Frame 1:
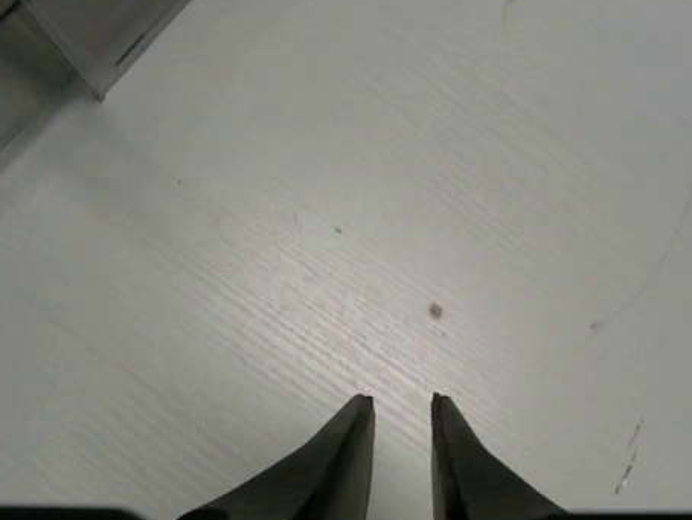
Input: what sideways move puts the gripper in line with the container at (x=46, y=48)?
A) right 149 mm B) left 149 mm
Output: B
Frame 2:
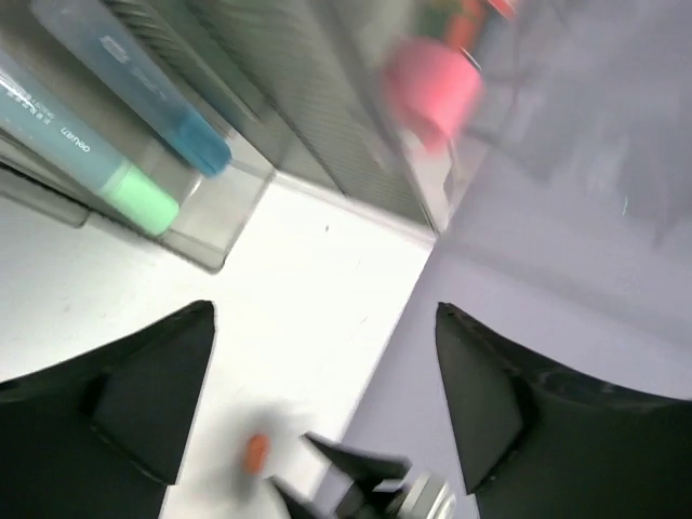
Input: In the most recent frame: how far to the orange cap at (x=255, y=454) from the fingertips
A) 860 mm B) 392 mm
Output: B
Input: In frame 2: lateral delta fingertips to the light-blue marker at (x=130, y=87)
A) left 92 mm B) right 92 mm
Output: A
